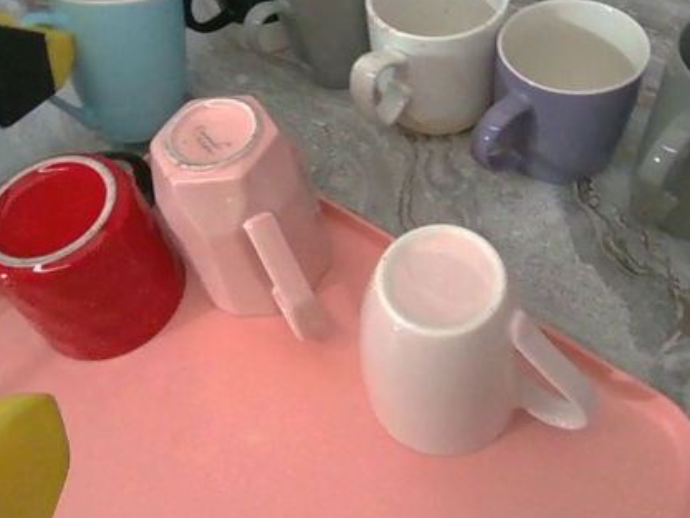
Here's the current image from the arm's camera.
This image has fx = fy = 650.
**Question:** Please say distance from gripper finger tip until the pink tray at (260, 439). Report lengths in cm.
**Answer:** 26 centimeters.

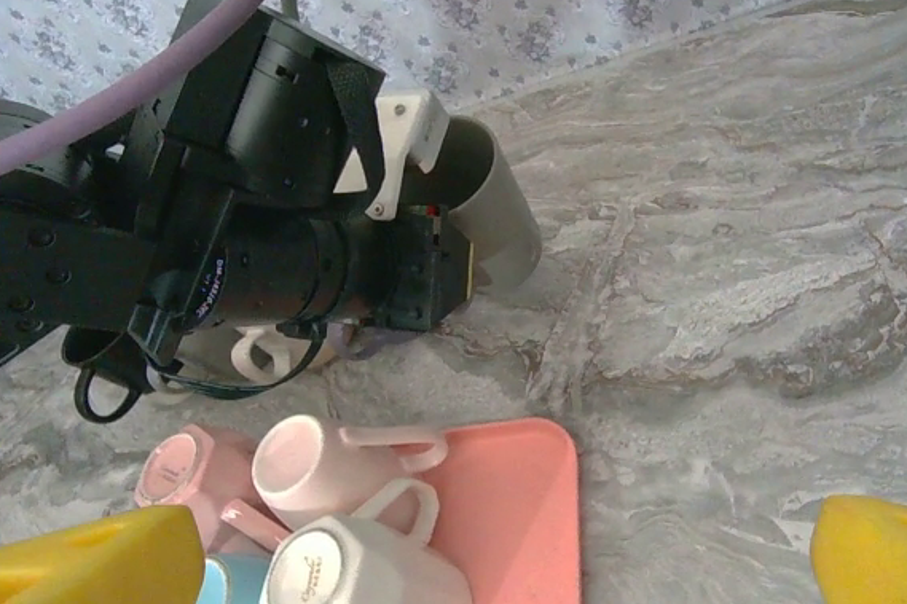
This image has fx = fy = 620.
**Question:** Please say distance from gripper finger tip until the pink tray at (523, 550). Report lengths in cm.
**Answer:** 32 centimeters.

